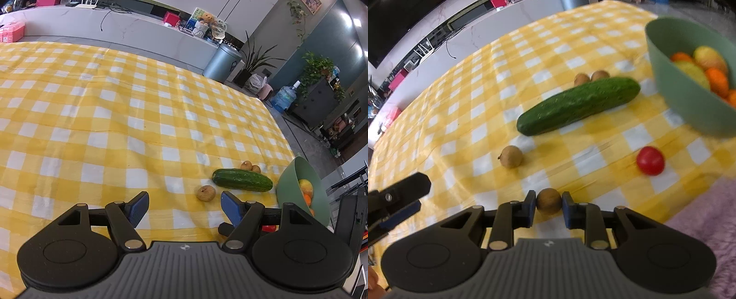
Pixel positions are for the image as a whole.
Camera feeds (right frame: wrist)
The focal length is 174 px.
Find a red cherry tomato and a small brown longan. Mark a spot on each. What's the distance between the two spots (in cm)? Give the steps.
Red cherry tomato: at (650, 160), depth ≈ 13.9 cm
Small brown longan: at (549, 201), depth ≈ 12.7 cm
Offset in the image plane ≈ 9.8 cm
Depth offset = 13.9 - 12.7 = 1.2 cm
Total distance = √(offset in the image plane² + depth offset²) = √(9.8² + 1.2²) = 9.9 cm
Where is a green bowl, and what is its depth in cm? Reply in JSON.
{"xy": [685, 101], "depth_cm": 12.1}
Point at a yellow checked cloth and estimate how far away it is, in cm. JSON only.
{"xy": [483, 110], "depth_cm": 26.8}
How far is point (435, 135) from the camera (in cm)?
27.9
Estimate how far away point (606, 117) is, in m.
0.194
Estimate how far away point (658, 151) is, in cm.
13.9
